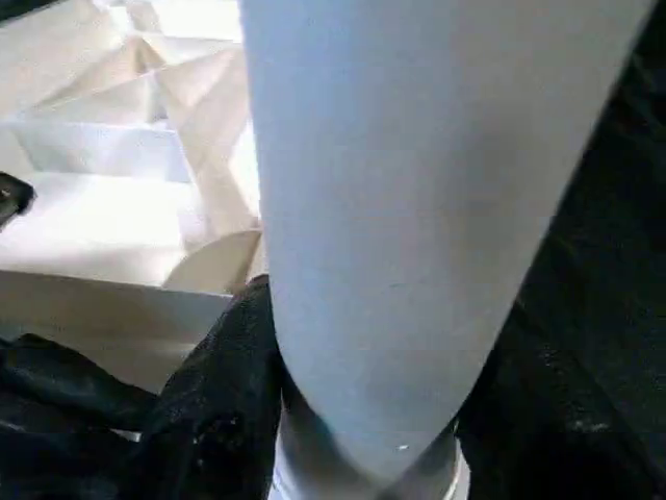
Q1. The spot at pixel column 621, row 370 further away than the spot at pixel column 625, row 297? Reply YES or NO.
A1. NO.

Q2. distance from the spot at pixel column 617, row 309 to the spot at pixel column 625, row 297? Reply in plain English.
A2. Estimated: 0.013 metres.

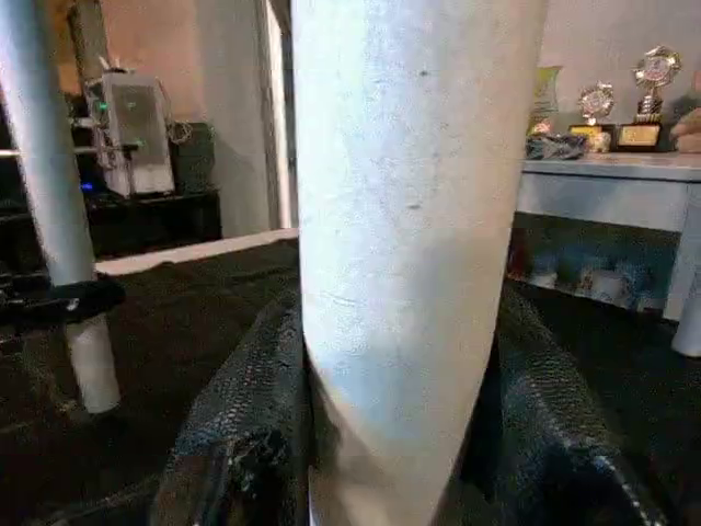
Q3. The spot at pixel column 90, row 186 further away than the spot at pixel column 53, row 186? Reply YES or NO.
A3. YES.

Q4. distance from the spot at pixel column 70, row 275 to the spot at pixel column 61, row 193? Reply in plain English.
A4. Estimated: 0.061 metres.

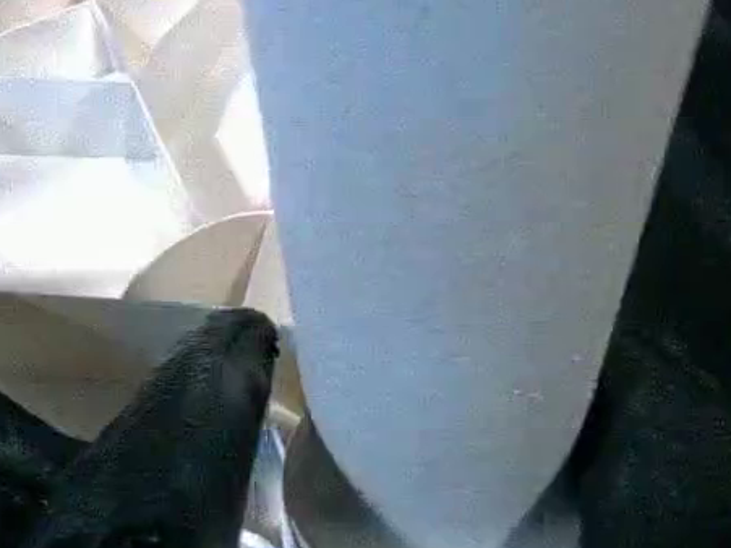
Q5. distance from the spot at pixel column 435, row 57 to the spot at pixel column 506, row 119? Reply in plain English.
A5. Estimated: 0.007 metres.

